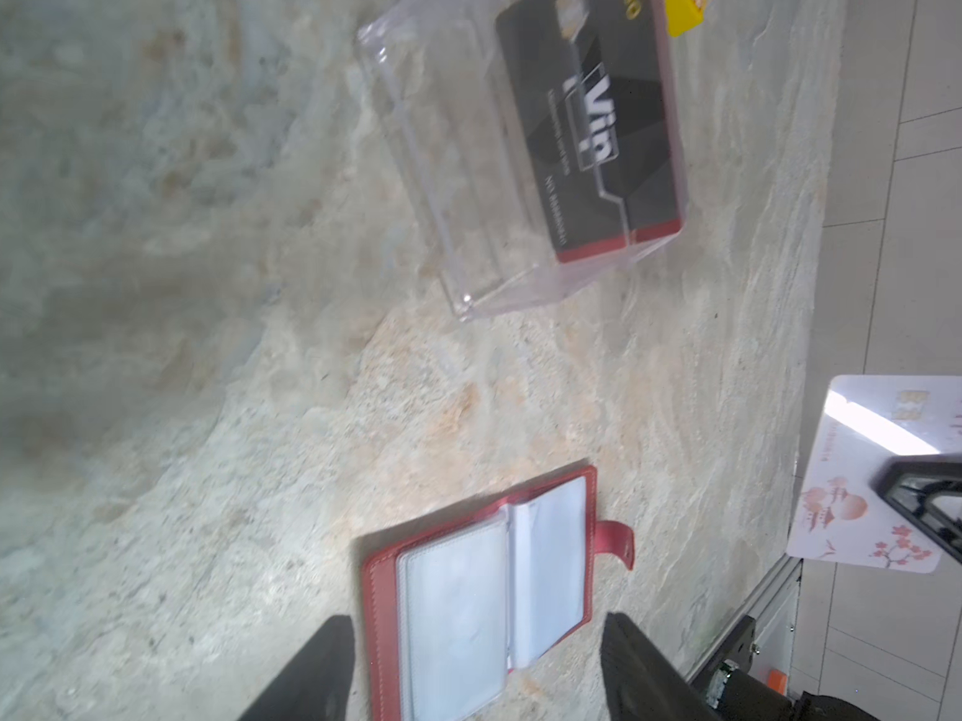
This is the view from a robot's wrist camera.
What left-right shift would put the TCP in line with the red card holder at (608, 536)? A rough figure will do.
9 centimetres right
How far does the TCP still need to travel forward to reach the level of the red card holder at (608, 536)? A rough figure will do.
roughly 15 centimetres
